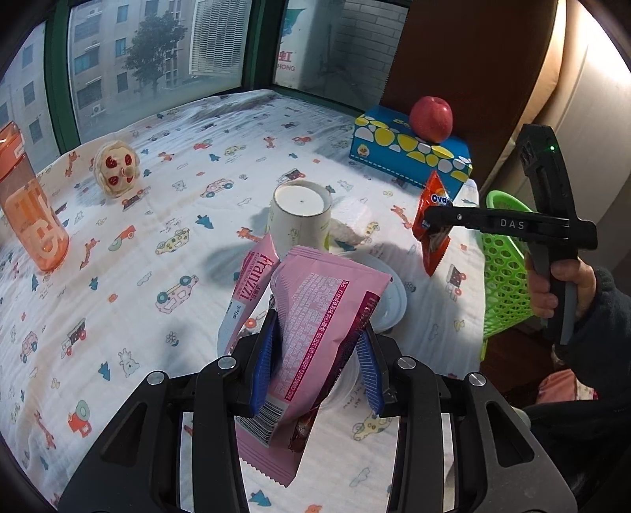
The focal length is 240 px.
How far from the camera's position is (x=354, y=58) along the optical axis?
2.988ft

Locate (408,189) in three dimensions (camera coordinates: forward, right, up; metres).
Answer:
(0.405, 0.163, 0.118)

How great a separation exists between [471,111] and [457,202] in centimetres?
21.9

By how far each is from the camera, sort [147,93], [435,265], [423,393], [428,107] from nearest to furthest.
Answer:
[423,393]
[435,265]
[428,107]
[147,93]

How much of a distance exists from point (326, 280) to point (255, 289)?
3.7cm

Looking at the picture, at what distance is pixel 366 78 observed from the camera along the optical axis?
3.190ft

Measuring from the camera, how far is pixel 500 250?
312mm

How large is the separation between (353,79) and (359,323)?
1.30 m

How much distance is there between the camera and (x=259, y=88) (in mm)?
676

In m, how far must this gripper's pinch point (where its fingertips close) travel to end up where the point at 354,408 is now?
0.11

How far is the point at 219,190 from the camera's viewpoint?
0.33 meters

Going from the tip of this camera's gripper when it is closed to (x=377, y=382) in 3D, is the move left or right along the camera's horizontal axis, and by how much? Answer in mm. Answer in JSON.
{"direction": "right", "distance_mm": 20}

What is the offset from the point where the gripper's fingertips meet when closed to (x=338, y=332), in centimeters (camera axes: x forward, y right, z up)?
(-3.1, 0.9, 0.2)

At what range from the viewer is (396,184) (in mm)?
410

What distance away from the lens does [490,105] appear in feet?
1.13

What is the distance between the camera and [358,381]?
19.5 centimetres

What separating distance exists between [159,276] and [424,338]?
293 millimetres

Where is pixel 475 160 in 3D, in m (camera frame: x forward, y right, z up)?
(0.447, 0.365, 0.218)

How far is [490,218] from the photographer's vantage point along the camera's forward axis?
0.16 metres

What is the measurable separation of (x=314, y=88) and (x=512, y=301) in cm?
109.6

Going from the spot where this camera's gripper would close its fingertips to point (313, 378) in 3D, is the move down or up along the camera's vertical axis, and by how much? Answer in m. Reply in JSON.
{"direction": "down", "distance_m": 0.018}

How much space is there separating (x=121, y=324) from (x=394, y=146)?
0.46m

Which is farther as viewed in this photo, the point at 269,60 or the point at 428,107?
the point at 269,60

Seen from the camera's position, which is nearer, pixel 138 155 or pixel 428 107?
pixel 428 107

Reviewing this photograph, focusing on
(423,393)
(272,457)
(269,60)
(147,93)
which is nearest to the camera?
(423,393)

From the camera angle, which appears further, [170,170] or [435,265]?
[170,170]

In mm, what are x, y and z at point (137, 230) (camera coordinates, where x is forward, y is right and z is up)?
(253, -235, 32)
